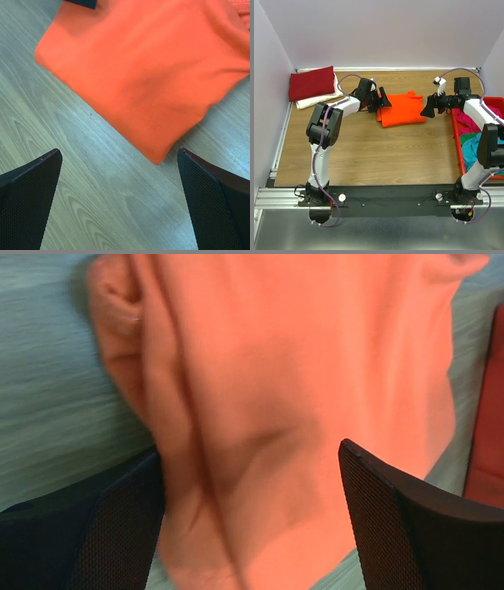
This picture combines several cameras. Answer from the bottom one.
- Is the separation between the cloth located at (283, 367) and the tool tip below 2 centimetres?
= no
